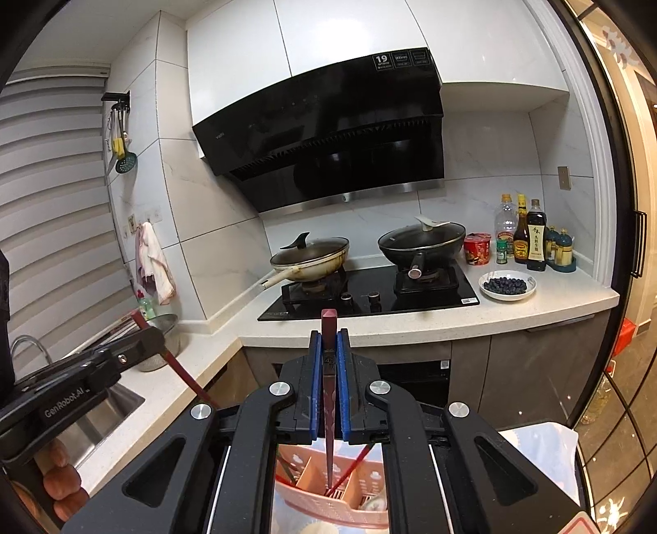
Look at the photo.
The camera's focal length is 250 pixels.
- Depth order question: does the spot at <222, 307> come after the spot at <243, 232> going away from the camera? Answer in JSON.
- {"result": false}
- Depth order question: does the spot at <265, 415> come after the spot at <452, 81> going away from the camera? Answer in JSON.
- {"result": false}
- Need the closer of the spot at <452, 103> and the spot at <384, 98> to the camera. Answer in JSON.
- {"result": "spot at <384, 98>"}
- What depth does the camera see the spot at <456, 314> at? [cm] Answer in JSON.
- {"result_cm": 64.5}
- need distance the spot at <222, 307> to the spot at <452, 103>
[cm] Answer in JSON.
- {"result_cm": 121.7}
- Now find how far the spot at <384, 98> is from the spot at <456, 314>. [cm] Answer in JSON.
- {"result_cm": 67.9}
